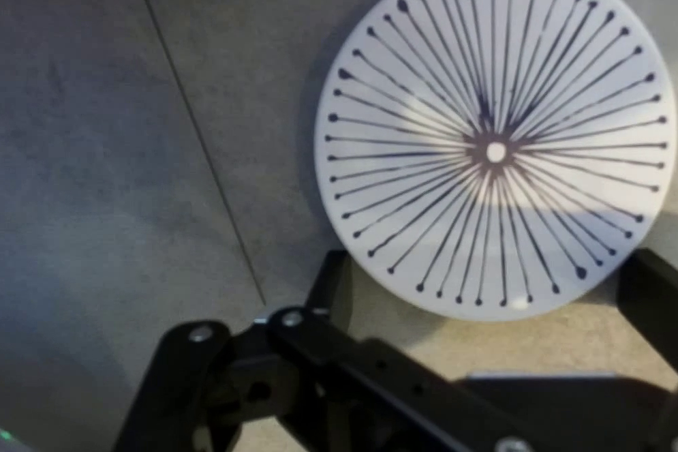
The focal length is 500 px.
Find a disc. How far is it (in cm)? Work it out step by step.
Pixel: (497, 133)
Edges: (315, 140), (676, 140)
Span in pixels = 676 - 315 = 361 px
Real span ≈ 10.2 cm
Depth = focal length · real span / span in pixels = 500 · 10.2 / 361 = 14.1 cm
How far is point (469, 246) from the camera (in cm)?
14.8
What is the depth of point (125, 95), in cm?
14.7
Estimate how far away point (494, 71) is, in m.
0.139
